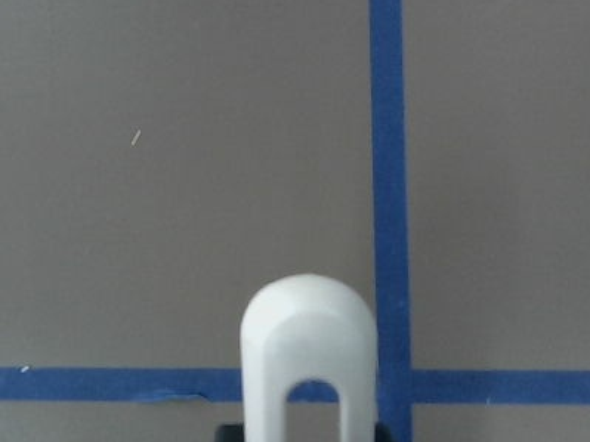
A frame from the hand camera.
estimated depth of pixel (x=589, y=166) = 21.0 centimeters.
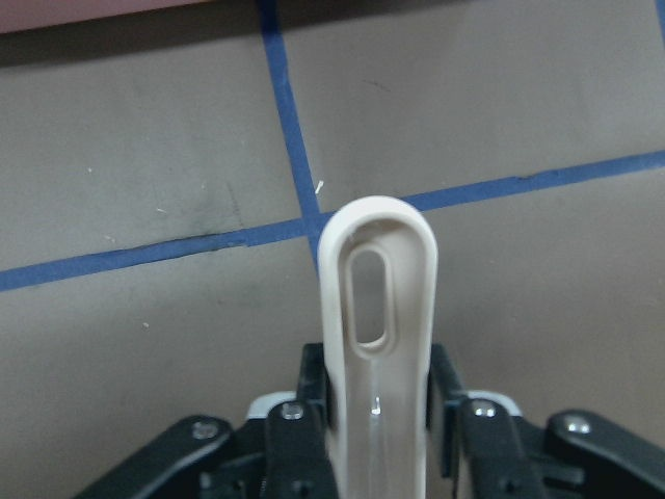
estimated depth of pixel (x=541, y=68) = 28.4 centimeters.
